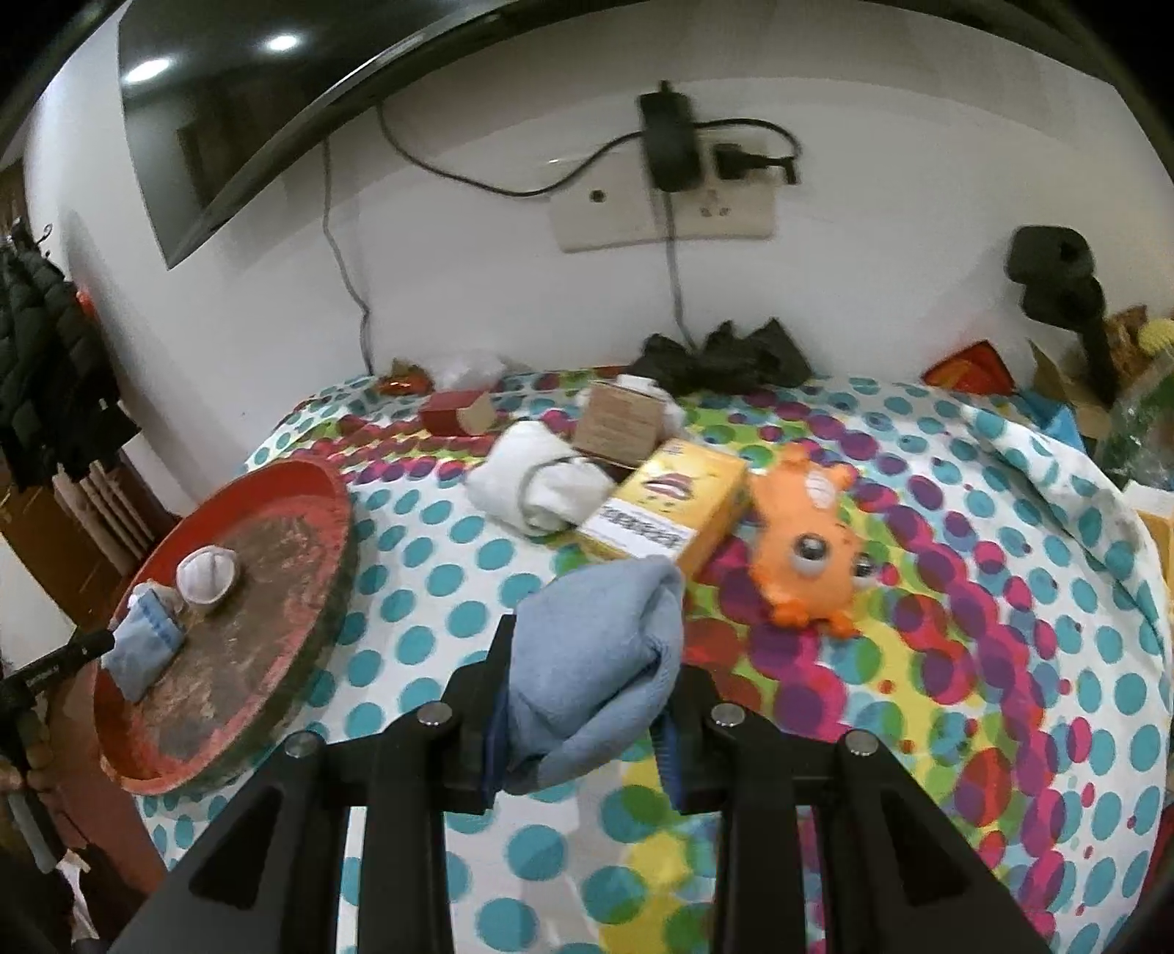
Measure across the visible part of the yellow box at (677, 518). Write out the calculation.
Actual span ≈ 5.8 cm
Opposite edges: (632, 474), (711, 552)
Span in the image = √((711 − 632)² + (552 − 474)²) = 111 px
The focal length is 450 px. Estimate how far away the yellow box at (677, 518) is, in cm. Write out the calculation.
Distance = focal length × actual span ÷ span in the image = 450 × 5.8 ÷ 111 = 23.5 cm
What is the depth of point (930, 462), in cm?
22.5
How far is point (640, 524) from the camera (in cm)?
20.8
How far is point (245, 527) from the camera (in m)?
0.359
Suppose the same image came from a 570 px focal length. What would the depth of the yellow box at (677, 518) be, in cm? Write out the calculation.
Distance = focal length × actual span ÷ span in the image = 570 × 5.8 ÷ 111 = 29.8 cm
